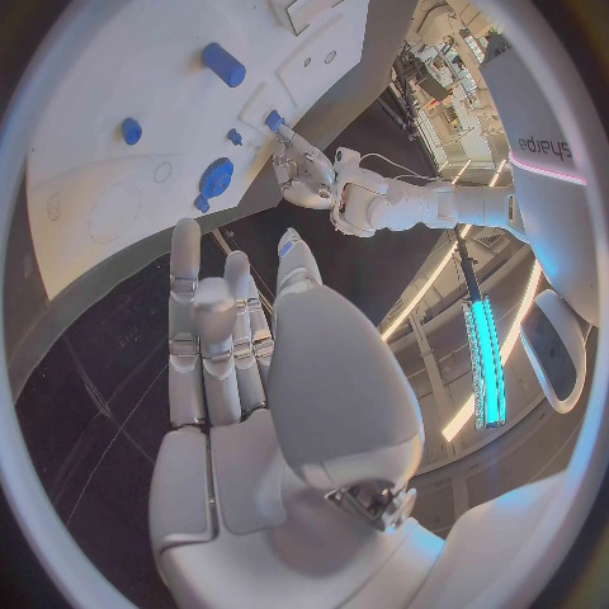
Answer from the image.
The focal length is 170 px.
Operator: Between point [340, 269] and point [166, 209], which is at greater depth?
Robot: Point [340, 269].
Operator: Order point [242, 122] and point [242, 241] by distance to the camera: which is closest?
Robot: Point [242, 122].
Operator: Tell me the distance between the camera and point [335, 255].
Robot: 98.0 centimeters.
Operator: the depth at point [425, 374]?
Robot: 214.8 centimeters.
Operator: Can you tell how far point [395, 141] is from the camera?
Robot: 55.3 centimeters.
Operator: How far apart are point [395, 141] and point [242, 241] in real space, point to point?
Robot: 93.1 centimeters.
